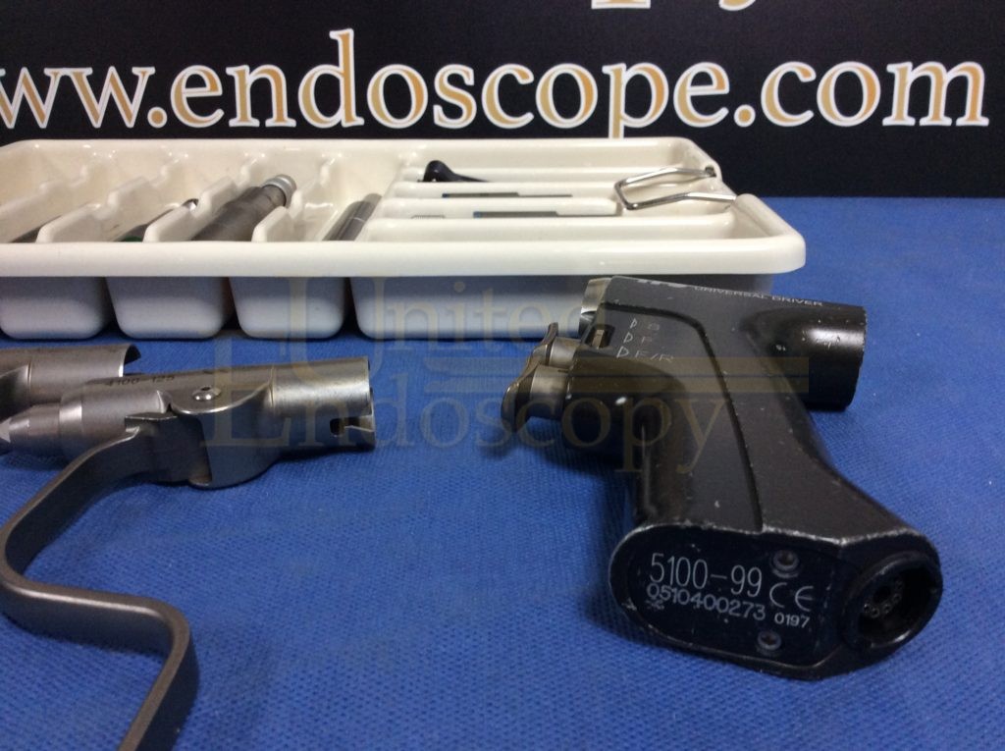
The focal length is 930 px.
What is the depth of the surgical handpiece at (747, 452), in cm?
21.1
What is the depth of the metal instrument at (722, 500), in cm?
21.1
